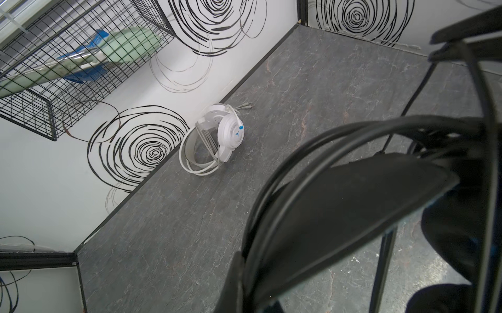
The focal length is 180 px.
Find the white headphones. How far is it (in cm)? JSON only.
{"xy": [225, 122], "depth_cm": 46.7}
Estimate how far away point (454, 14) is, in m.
0.429
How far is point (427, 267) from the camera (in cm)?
31.1
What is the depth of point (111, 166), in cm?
55.8
